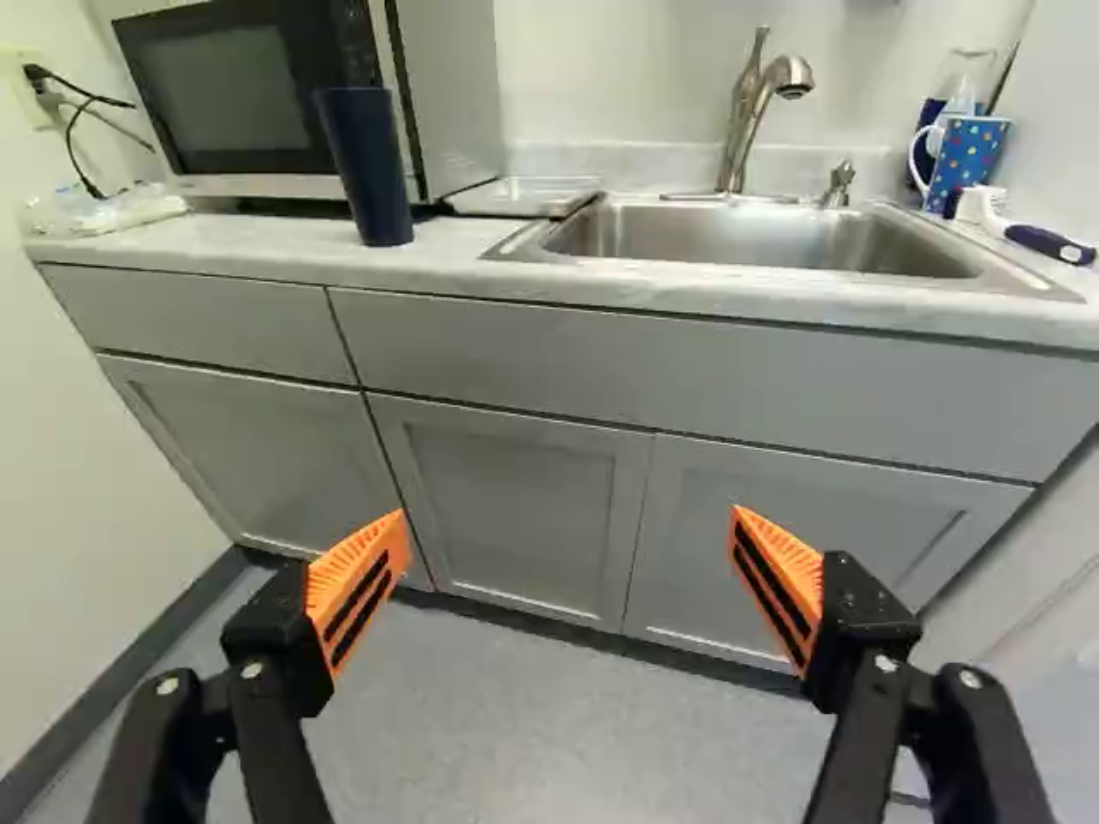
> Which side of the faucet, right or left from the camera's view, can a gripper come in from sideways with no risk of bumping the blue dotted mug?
left
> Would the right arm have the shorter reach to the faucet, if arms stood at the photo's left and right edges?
yes
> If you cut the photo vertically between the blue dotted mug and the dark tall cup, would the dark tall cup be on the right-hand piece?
no
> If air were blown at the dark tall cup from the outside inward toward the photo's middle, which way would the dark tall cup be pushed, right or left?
right
